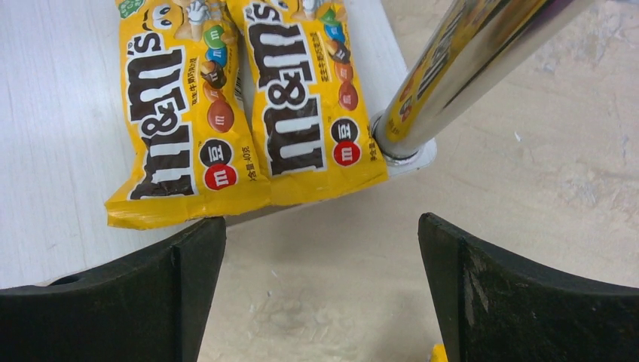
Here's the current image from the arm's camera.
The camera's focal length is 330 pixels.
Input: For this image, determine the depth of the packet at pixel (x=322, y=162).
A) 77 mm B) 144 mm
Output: B)
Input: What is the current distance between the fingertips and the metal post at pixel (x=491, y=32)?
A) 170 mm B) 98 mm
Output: B)
